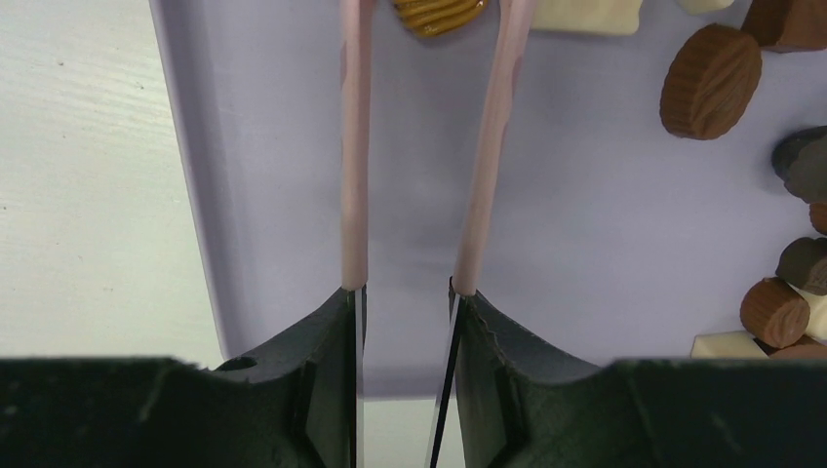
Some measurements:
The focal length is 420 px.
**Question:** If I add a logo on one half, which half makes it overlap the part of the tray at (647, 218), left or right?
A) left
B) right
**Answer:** B)

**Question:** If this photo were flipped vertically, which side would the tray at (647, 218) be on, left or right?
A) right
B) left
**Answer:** A)

